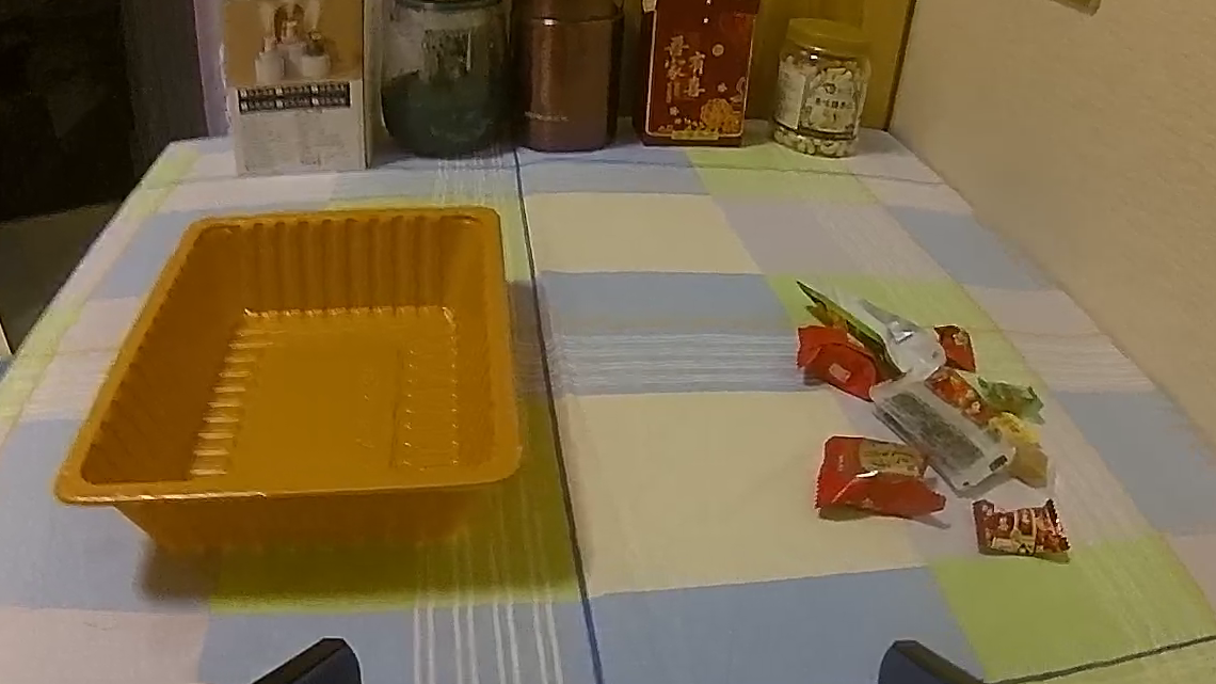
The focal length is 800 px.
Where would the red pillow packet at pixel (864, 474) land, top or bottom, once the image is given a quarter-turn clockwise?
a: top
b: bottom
b
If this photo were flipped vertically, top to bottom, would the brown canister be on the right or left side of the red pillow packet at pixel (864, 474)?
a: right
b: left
b
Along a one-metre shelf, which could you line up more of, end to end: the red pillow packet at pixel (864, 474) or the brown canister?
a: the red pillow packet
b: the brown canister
a
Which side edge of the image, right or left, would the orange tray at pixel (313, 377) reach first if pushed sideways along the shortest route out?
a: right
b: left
b
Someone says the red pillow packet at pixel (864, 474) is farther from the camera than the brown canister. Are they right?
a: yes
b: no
b
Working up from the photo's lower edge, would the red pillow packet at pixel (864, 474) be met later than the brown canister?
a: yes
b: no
b
